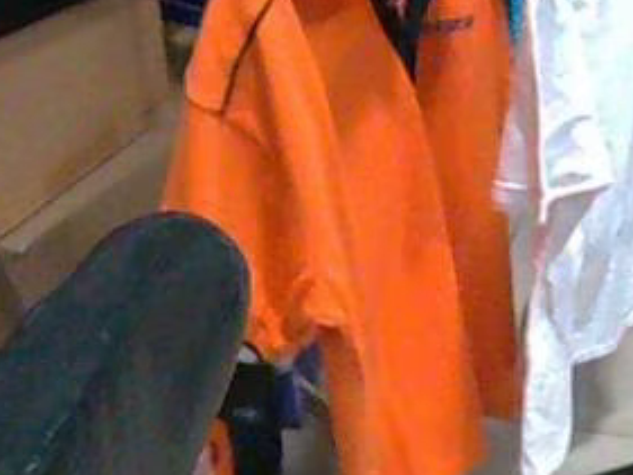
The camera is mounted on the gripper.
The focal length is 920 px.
Find the distance between the surface at (x=282, y=37) and the camera. Answer in a sentence.
That's 0.587 metres.
What is the distance between the camera and the surface at (x=469, y=347)? Tell me briefly.
About 0.903 metres from the camera.
Tell me the distance from the viewpoint to the surface at (x=586, y=174). Tell me briefly.
0.639 metres or so.
Which lies at the greater depth: the surface at (x=372, y=379) or the surface at (x=266, y=271)? Answer in a sentence.
That would be the surface at (x=372, y=379).
How long would a straight line from the surface at (x=372, y=379) to the surface at (x=384, y=201) be? Tell me briefly.
Somewhere around 0.149 metres.
Can you tell how far the surface at (x=384, y=201) is from the camera? Tell me briefly.
0.734 metres, roughly.
What's the depth of the surface at (x=602, y=203) in this frame? Tell me briefly.
About 0.787 metres.
Find the distance between the surface at (x=586, y=174) and the surface at (x=602, y=203). Tell me briefly.
~0.160 metres
